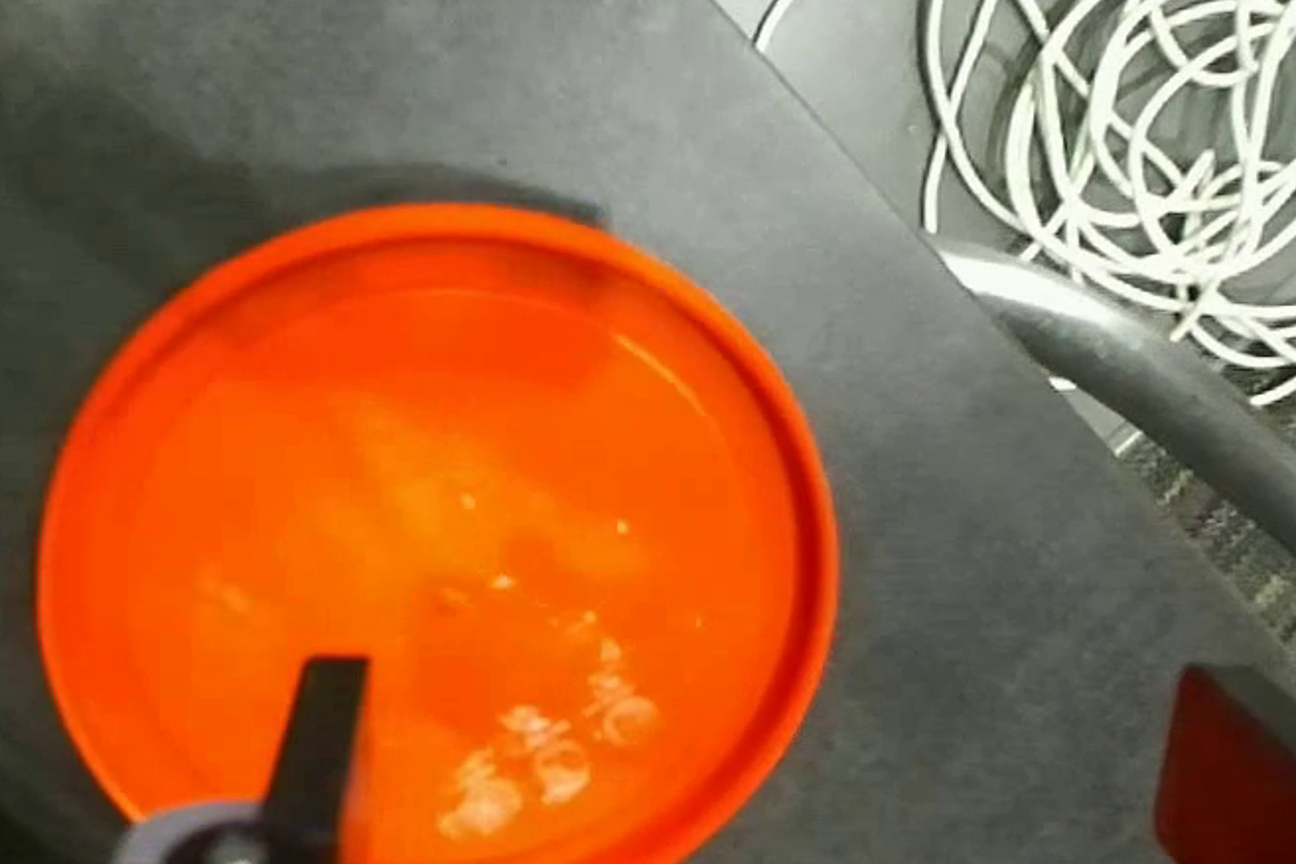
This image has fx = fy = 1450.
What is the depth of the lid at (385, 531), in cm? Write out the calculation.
Actual size ≈ 15.6 cm
Edge pixels: (77, 414), (812, 695)
Size in the image = √((812 - 77)² + (695 - 414)²) = 787 px
Depth = focal length · actual size / size in the image = 1450 · 15.6 / 787 = 28.7 cm
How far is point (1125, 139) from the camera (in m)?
1.14
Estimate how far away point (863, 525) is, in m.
0.30
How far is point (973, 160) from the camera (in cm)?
113.8
